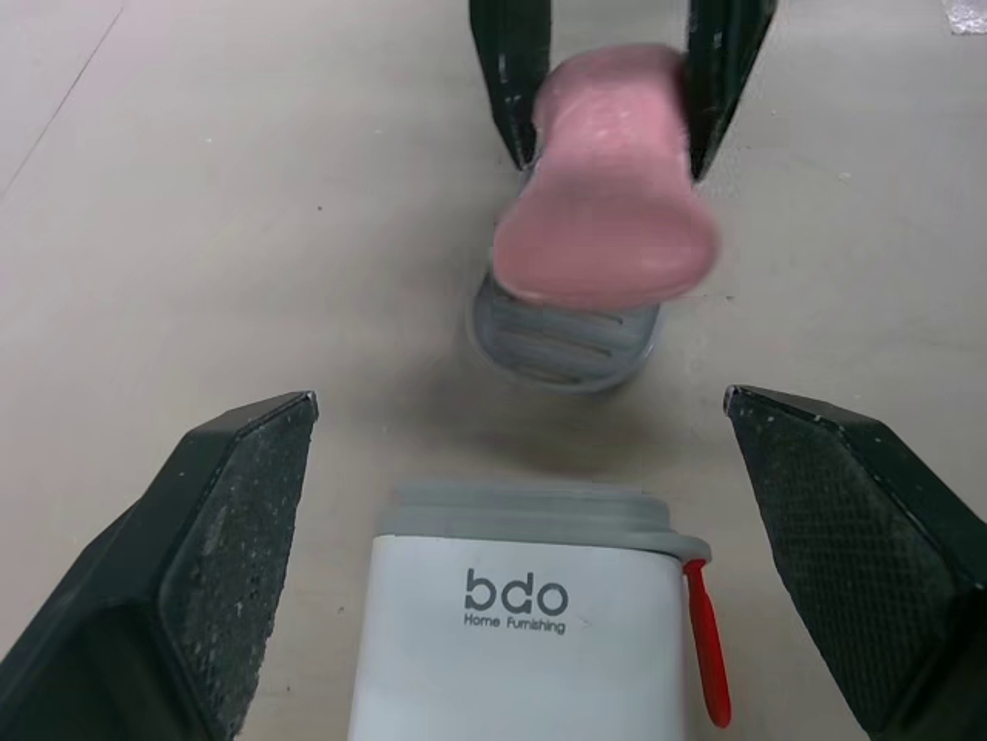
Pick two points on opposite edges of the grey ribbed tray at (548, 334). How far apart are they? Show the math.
Physical size ≈ 5.3 cm
Edges: (471, 317), (646, 356)
Apparent size = √((646 − 471)² + (356 − 317)²) = 179 px
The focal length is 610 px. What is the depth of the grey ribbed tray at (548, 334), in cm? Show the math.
Distance = focal length × physical size ÷ apparent size = 610 × 5.3 ÷ 179 = 18.1 cm
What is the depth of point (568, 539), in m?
0.117
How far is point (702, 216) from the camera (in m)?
0.111
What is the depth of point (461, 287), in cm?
19.2
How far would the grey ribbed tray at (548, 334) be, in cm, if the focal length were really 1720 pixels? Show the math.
Distance = focal length × physical size ÷ apparent size = 1720 × 5.3 ÷ 179 = 50.9 cm
